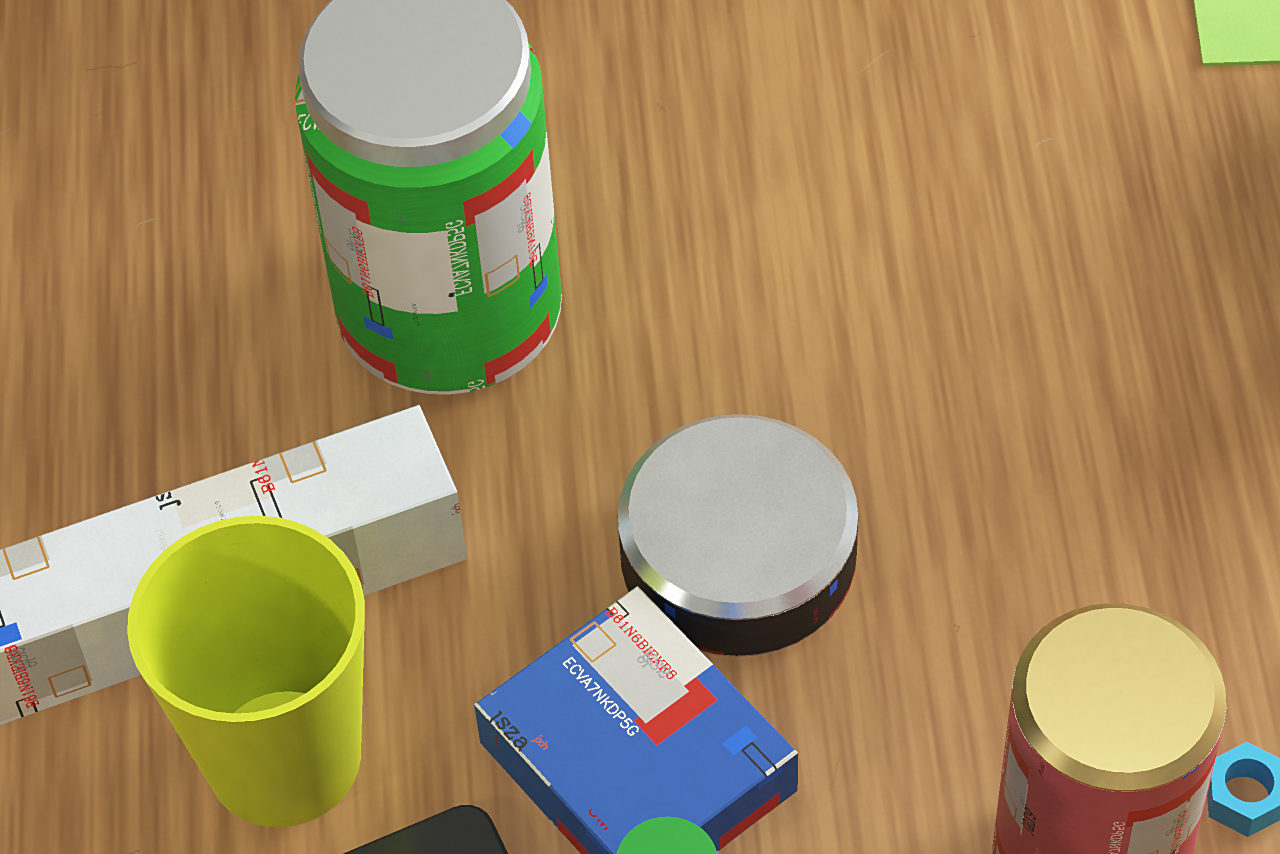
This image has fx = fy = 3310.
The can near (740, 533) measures 8 cm across.
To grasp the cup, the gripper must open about 7 cm.
